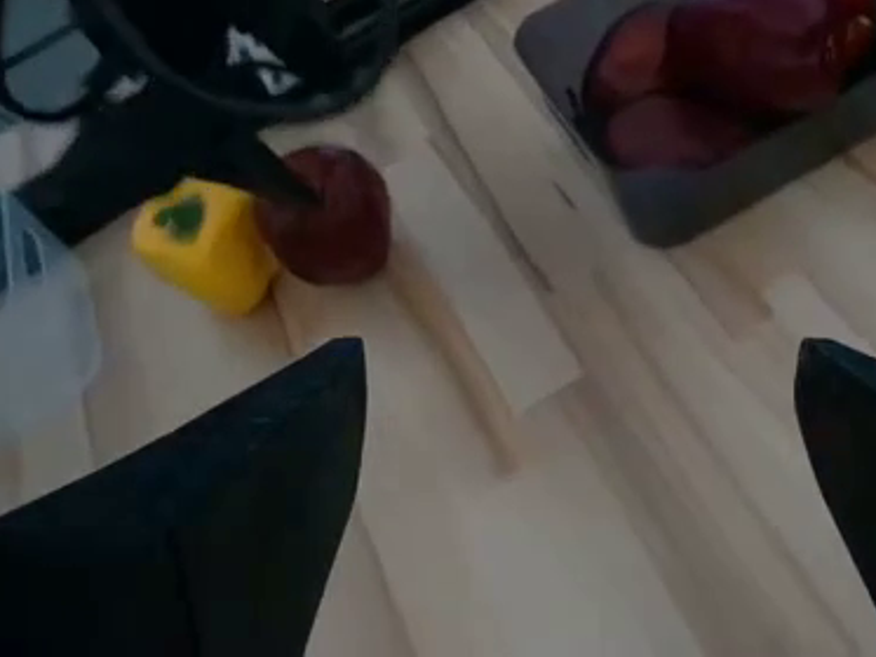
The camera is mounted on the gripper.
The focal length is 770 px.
Q: How far off is the yellow pepper from the hand's fingertips?
Options: 37.1 cm | 18.0 cm
A: 37.1 cm
Q: In the gripper's own coordinates, how far up or down is the dark maroon apple at 755,50 from its approach axis in cm?
A: 1.4 cm up
Q: How far ahead of the fingertips is the red fruit at 332,235, measured along the gripper's pointing direction?
Options: 40.2 cm | 28.6 cm
A: 28.6 cm
Q: Whether the dark maroon apple at 755,50 is to the gripper's right.
Options: Yes | No
A: Yes
Q: how far do the fingers have to go forward to get to the dark maroon apple at 755,50
Options: 27.0 cm | 16.7 cm
A: 27.0 cm
Q: Left/right offset of the red fruit at 332,235 with respect to the end effector?
Options: 11.0 cm left | 11.0 cm right
A: 11.0 cm left
